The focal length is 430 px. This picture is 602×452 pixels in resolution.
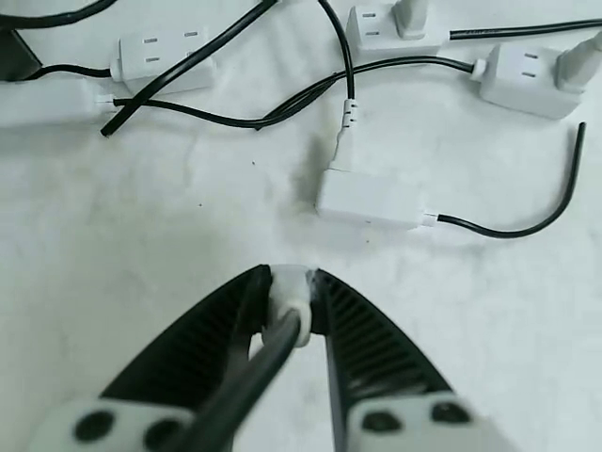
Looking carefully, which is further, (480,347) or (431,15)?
(431,15)

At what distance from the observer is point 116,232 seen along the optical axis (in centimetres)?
22.0

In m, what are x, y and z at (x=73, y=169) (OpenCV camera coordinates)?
(-0.119, -0.027, 0.231)

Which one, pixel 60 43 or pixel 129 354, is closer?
pixel 129 354

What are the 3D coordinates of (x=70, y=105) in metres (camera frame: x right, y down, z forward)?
(-0.116, -0.059, 0.221)

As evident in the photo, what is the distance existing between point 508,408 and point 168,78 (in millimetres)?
228

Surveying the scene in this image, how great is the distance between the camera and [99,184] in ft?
0.75

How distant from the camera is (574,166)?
0.22 m

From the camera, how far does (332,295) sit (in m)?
0.12

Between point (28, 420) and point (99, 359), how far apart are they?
4.0cm

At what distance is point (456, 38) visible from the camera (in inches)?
9.62

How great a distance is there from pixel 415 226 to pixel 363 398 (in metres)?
0.13

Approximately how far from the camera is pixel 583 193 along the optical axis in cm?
22.1

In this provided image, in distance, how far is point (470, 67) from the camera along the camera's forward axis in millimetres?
234

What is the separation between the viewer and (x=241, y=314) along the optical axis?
0.11 m

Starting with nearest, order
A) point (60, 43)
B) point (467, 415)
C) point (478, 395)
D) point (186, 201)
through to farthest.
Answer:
point (467, 415)
point (478, 395)
point (186, 201)
point (60, 43)

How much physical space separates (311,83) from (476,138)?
0.10 m
